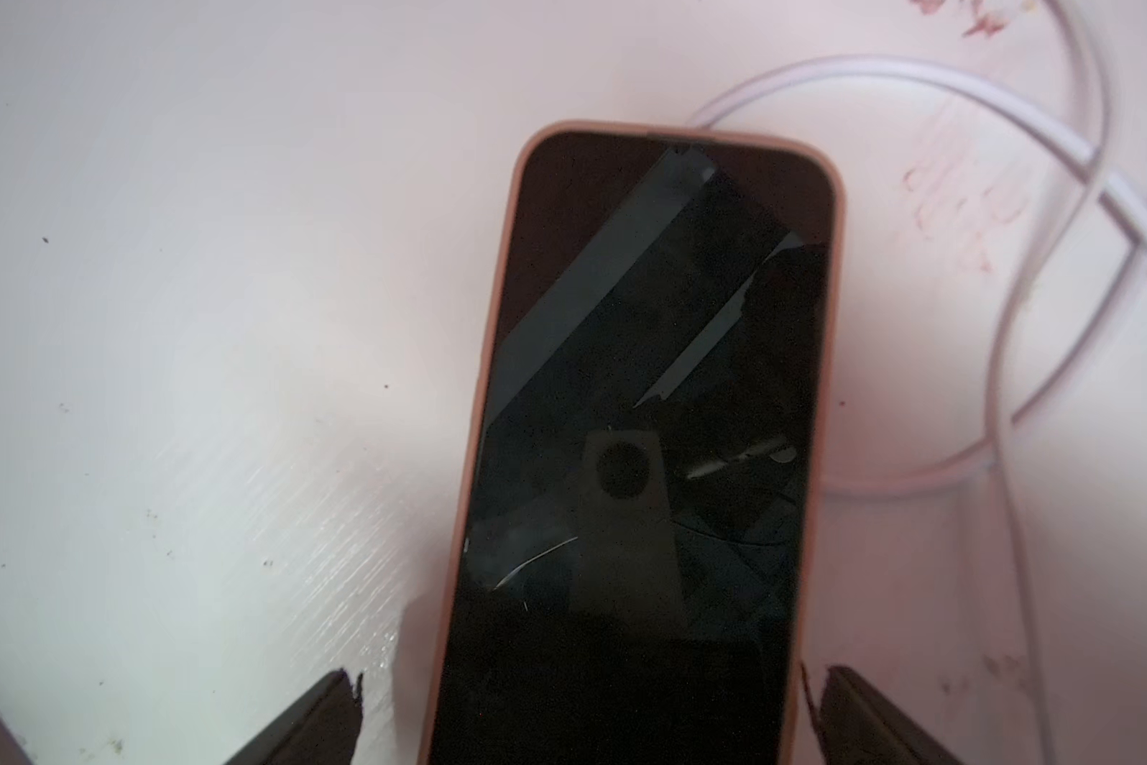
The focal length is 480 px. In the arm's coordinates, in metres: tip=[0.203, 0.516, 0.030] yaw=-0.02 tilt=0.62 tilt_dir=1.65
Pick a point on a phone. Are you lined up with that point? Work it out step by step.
Phone: at (606, 738)
Where the gripper would land if lowered straight down: (584, 693)
Gap right in the image ≈ 0.004 m
Gap up in the image ≈ -0.008 m
Image right, in the arm's axes = (cos(yaw), sin(yaw)) = (cos(-0.02), sin(-0.02)) = (1.000, -0.020)
Image up, in the arm's axes = (-sin(yaw), cos(yaw)) = (0.020, 1.000)
Move = gap right · image right + gap up · image up = 0.004 · (1.000, -0.020) + (-0.008) · (0.020, 1.000) = (0.004, -0.008) m
Goal = tip + move = (0.203, 0.516) + (0.004, -0.008) = (0.207, 0.508) m
Length of the move = √(0.004² + (-0.008)²) = 0.009 m
Lined up (within 0.02 m)? 0.009 < 0.02, so yes
